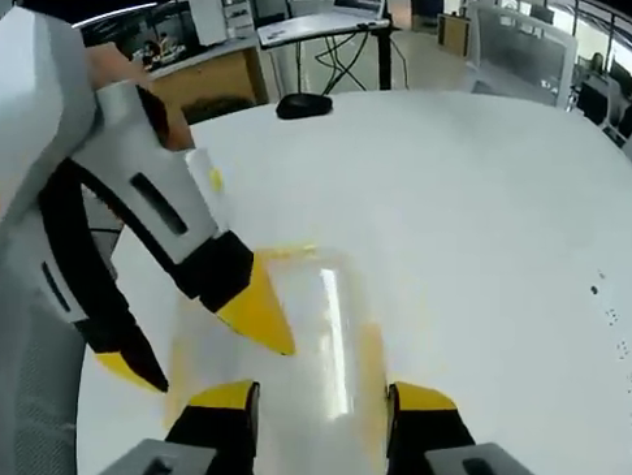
The estimated depth of point (x=494, y=366) from the camera is 0.6 feet.
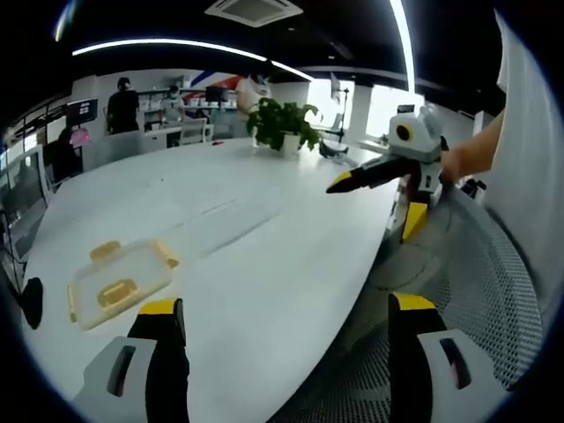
The estimated depth of point (x=339, y=71) from the camera is 14.1 feet.
